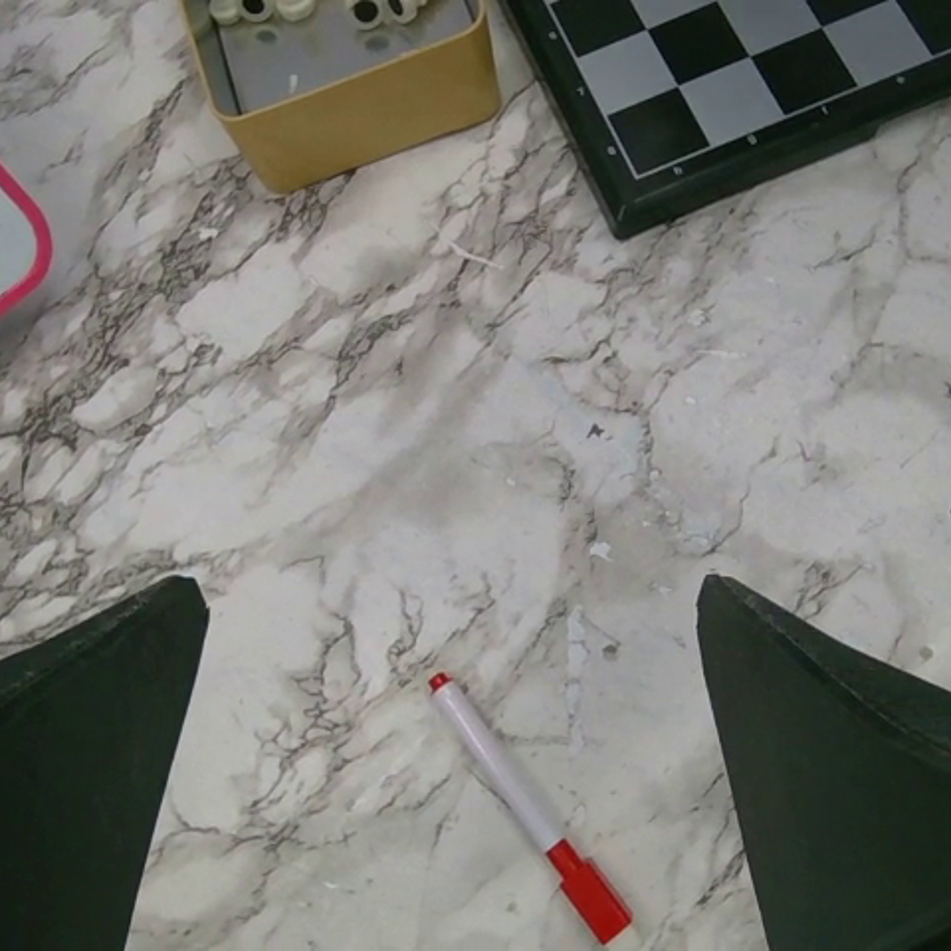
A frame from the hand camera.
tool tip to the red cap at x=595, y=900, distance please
approx. 18.3 cm

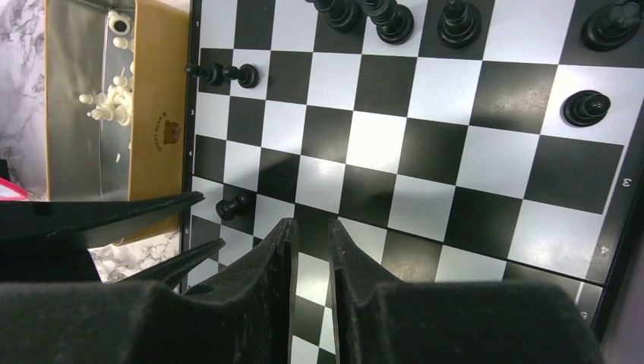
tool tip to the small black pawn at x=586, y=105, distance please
approx. 12.2 cm

